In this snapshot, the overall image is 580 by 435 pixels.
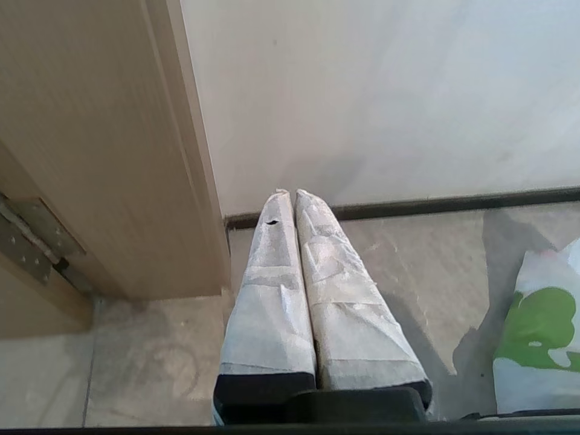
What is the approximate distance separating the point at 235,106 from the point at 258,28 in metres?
0.13

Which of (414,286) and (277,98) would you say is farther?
(414,286)

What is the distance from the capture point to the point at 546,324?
641 mm

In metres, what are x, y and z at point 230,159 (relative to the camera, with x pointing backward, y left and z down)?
(-0.680, 0.104, -0.099)

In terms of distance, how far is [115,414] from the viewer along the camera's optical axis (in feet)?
2.08

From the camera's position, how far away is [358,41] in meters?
0.52

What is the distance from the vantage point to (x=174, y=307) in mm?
739

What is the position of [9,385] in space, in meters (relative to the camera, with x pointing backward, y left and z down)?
(-0.649, 0.495, 0.297)

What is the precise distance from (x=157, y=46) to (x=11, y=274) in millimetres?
375

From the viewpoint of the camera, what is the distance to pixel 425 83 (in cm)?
59.5

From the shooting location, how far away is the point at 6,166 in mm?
416

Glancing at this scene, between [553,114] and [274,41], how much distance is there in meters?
0.50

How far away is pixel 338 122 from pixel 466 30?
20.7 cm

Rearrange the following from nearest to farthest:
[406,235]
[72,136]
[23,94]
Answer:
[23,94] < [72,136] < [406,235]

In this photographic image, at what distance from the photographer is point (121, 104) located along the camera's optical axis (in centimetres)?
35.4

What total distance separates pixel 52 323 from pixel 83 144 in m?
0.41

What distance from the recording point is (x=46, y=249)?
56.1 centimetres

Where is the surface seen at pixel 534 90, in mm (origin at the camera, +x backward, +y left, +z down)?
(-638, -375, -196)

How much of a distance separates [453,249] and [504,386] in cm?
29.1

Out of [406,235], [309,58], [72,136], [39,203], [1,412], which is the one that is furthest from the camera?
[406,235]

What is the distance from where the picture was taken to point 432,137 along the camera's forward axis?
699mm

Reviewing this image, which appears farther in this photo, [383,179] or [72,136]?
[383,179]

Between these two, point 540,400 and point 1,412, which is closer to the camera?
point 540,400
